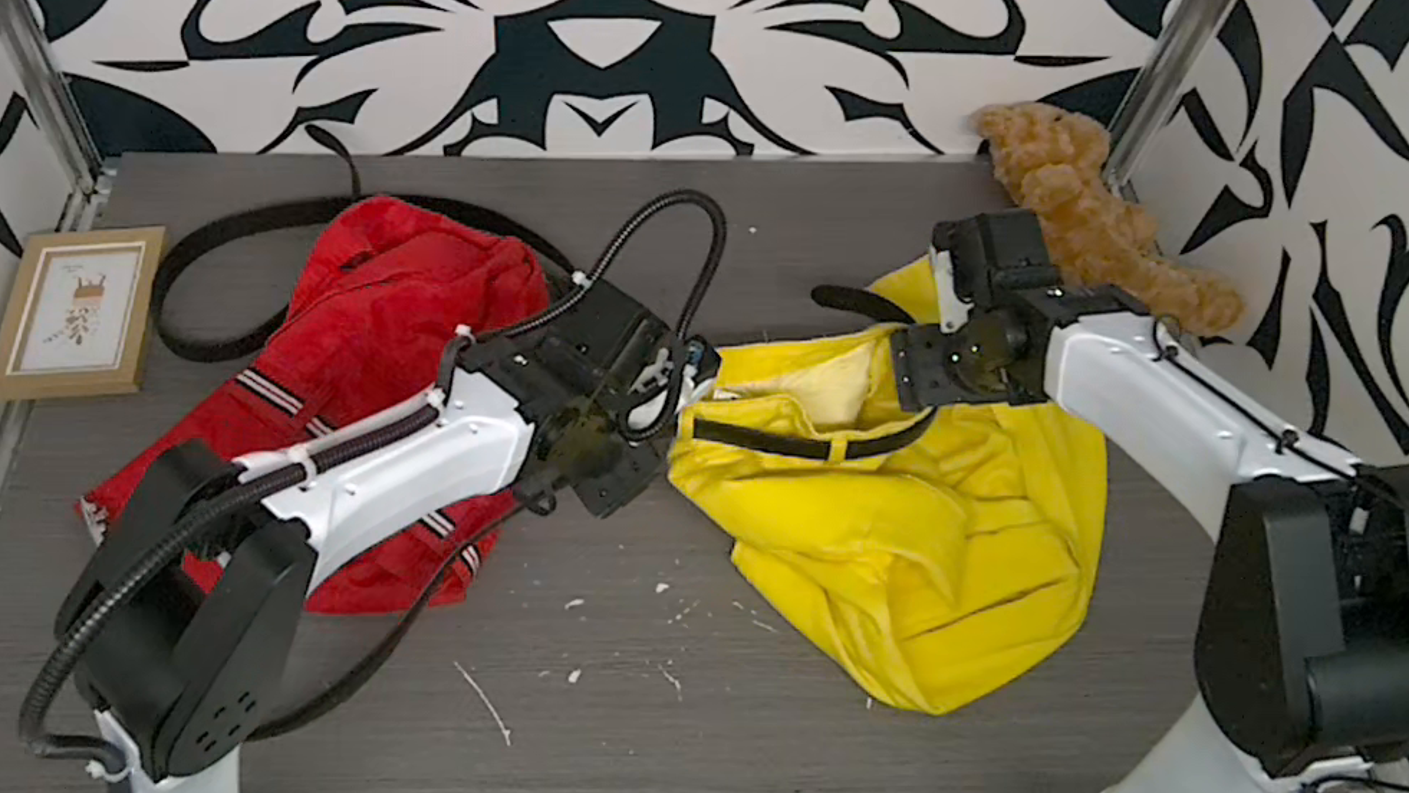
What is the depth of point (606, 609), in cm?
90.9
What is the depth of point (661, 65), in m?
1.171
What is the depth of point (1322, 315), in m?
0.953
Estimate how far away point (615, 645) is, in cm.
88.8
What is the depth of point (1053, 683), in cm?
87.3
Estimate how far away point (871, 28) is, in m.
1.147
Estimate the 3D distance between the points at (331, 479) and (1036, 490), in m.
0.658
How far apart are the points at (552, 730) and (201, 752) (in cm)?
42.7
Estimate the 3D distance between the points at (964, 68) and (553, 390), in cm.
74.5
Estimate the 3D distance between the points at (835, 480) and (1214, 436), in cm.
36.0
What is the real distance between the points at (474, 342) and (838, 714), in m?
0.440
